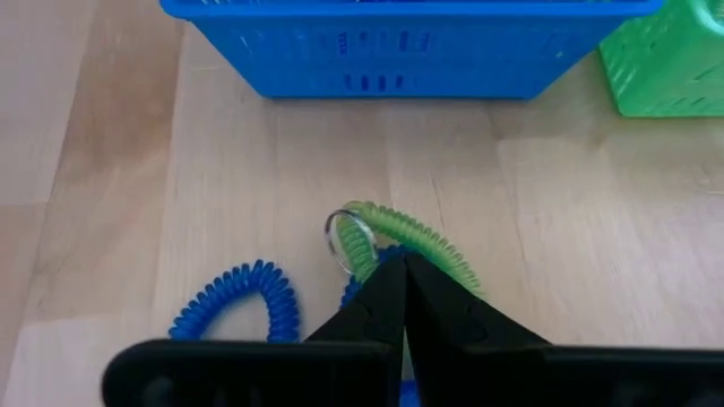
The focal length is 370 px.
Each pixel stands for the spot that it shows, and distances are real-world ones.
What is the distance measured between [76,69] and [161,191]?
8.6 cm

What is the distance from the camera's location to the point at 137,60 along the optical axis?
0.18 meters

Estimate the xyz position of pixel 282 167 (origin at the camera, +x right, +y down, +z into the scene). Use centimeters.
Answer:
(-3.5, -1.7, 15.4)

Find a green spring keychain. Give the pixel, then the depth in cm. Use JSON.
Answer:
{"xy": [421, 236], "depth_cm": 12.8}

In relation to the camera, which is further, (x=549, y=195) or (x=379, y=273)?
(x=549, y=195)

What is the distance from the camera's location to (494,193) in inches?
5.86

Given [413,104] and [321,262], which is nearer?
[321,262]

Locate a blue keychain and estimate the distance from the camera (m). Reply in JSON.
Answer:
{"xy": [234, 283], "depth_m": 0.133}

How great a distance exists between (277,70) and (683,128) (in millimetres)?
175

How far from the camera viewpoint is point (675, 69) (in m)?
0.12

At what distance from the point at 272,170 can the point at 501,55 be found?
0.324ft

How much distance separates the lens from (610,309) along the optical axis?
0.431ft

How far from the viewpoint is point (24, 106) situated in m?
0.17

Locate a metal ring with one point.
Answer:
(346, 240)

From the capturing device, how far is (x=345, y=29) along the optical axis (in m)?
0.12

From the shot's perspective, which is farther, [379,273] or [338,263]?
[338,263]

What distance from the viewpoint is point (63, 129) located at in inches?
6.40

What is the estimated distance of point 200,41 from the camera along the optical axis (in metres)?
0.18

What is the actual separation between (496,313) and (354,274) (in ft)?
0.23

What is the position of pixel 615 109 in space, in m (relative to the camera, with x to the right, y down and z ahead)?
(0.113, -0.044, 0.163)
